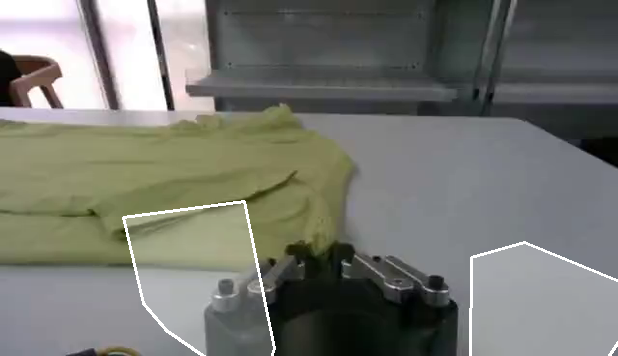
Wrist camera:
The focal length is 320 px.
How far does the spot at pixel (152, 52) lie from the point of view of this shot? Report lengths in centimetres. 162.6 centimetres
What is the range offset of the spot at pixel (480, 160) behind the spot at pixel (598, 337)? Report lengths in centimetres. 21.4 centimetres
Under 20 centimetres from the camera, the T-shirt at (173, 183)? Nope
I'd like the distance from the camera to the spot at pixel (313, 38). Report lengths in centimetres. 133.3 centimetres
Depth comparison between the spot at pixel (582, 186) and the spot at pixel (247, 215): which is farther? The spot at pixel (582, 186)
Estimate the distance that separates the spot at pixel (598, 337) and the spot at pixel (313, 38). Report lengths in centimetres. 136.0 centimetres
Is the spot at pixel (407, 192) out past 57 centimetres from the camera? Nope
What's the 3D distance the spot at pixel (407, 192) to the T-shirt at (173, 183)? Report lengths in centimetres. 22.5 centimetres
